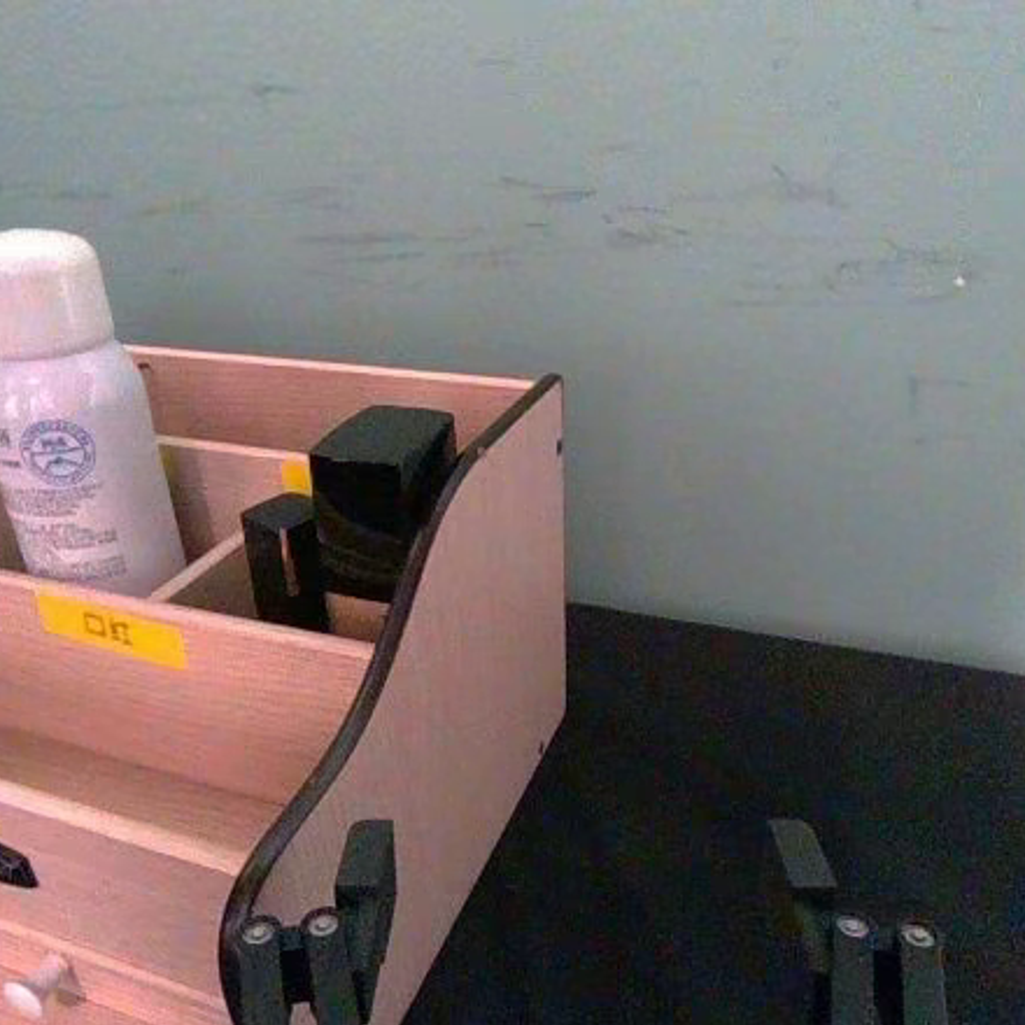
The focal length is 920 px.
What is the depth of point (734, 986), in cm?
25.6
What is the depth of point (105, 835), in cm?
19.3
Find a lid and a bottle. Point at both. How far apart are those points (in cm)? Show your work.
Lid: at (26, 285), depth ~ 23.0 cm
Bottle: at (59, 390), depth ~ 24.1 cm
Offset in the image plane ~ 2.5 cm
Depth offset = 24.1 - 23.0 = 1.1 cm
Distance = sqrt(offset in the image plane**2 + depth offset**2) = sqrt(2.5**2 + 1.1**2) = 2.7 cm
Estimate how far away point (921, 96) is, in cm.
30.9
